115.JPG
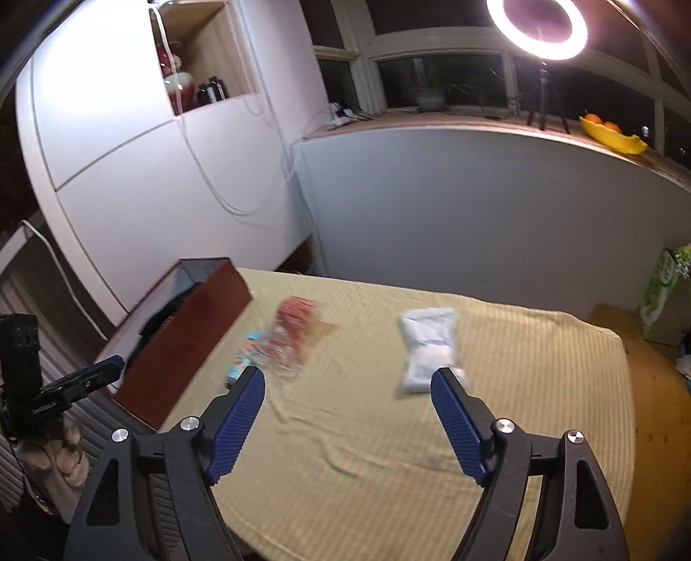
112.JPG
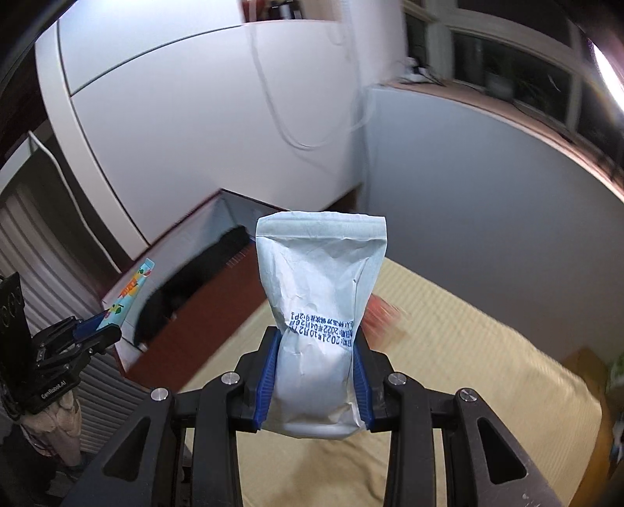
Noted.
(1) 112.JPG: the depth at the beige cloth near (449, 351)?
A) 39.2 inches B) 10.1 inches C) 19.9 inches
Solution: B
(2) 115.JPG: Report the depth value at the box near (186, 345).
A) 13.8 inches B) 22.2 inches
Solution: A
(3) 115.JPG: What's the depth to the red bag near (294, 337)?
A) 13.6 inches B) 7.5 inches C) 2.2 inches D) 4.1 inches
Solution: A
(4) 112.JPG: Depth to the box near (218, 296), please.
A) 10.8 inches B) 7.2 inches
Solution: A
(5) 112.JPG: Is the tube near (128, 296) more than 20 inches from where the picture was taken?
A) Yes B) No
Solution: B
